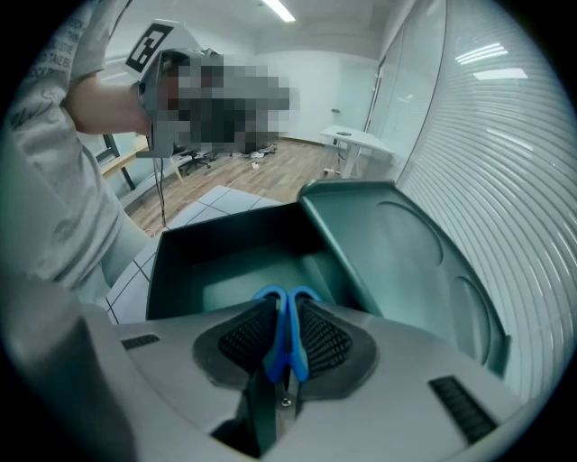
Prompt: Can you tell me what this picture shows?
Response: A gripper holds blue-handled scissors in front of an open dark green box with its lid leaning on one side, in a bright room with a wood-look floor, while a person in a light-coloured top stands to the left.

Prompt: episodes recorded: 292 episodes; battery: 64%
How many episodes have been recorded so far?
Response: 292 episodes have been recorded.

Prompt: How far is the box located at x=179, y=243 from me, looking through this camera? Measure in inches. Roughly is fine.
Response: 4 inches

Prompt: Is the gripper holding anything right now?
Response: Yes, it is holding a pair of scissors with blue handles.

